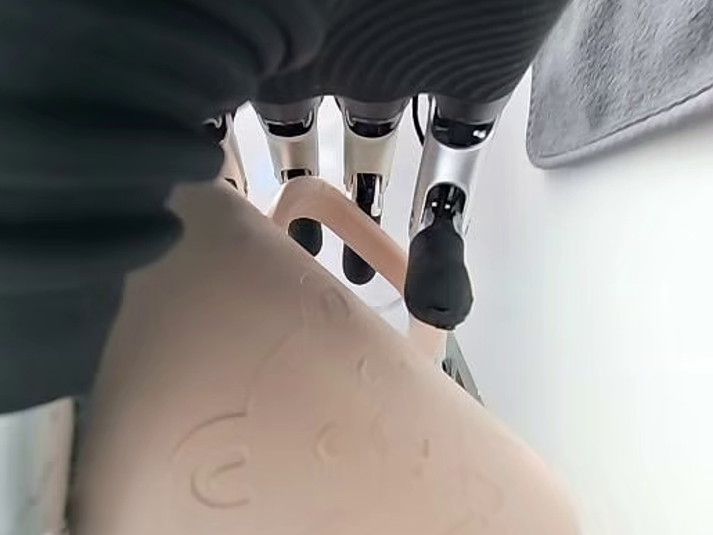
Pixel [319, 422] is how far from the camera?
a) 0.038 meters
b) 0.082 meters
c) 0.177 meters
b)
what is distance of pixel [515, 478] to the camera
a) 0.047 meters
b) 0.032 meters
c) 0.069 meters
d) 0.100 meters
d)
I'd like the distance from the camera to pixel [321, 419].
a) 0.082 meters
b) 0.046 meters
a)
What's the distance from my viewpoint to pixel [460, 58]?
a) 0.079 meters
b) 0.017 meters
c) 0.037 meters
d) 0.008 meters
a)
